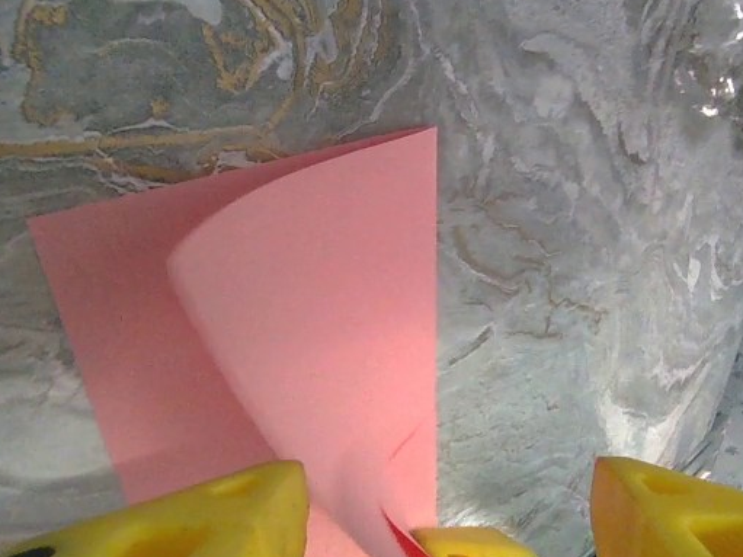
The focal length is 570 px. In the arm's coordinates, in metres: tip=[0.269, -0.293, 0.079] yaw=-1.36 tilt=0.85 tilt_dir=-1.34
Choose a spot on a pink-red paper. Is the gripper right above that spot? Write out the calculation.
Pink-red paper: pixel (249, 310)
Spot straight below the gripper: (239, 350)
Offset right in the image ≈ 0.004 m
Offset up in the image ≈ 0.008 m
Image right, in the arm's axes = (cos(yaw), sin(yaw)) = (cos(-1.36), sin(-1.36)) = (0.209, -0.978)
Image up, in the arm's axes = (-sin(yaw), cos(yaw)) = (0.978, 0.209)
Move = offset right * image right + offset up * image up = 0.004 * (0.209, -0.978) + 0.008 * (0.978, 0.209) = (0.009, -0.002) m
New position = tip + move = (0.269, -0.293) + (0.009, -0.002) = (0.278, -0.295) m
Distance to move = sqrt(0.009^2 + (-0.002)^2) = 0.009 m
Lined up (within 0.02 m)? 0.009 < 0.02, so yes
